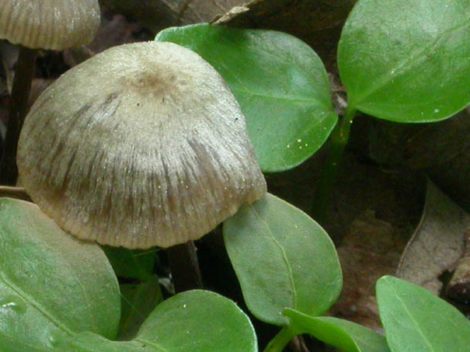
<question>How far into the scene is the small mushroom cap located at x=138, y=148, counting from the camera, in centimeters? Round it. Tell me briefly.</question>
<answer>Approximately 11 centimeters.</answer>
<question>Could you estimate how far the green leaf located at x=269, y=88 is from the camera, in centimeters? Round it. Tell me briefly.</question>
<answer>About 13 centimeters from the camera.</answer>
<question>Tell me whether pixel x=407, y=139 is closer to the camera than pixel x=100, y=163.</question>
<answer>No.</answer>
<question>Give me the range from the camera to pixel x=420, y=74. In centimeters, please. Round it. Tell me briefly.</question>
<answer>About 12 centimeters.</answer>
